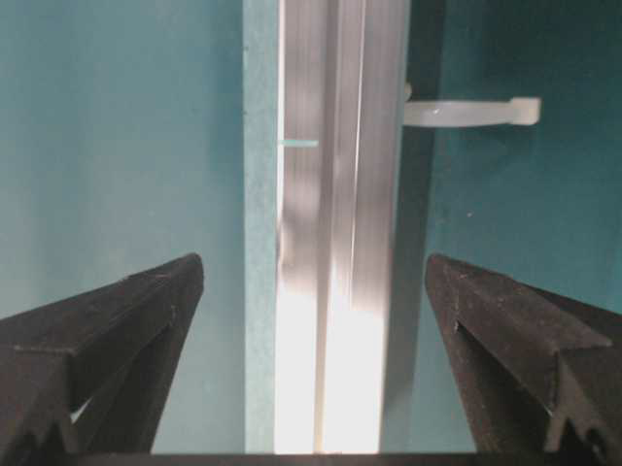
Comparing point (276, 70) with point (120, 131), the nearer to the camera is point (276, 70).
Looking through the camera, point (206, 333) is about 22 centimetres away.
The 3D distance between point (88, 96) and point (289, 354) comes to 10 centimetres.
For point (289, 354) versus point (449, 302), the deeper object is point (289, 354).
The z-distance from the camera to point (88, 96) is 19 centimetres.
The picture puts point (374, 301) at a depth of 16 centimetres.
